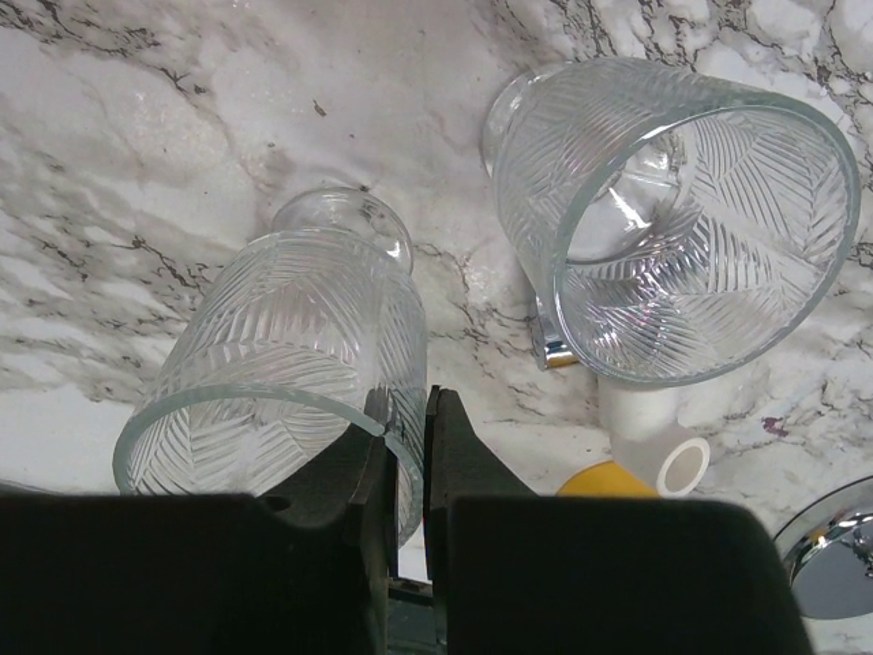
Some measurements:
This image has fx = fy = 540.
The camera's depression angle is 58 degrees.
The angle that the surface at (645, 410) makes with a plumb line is 73 degrees.
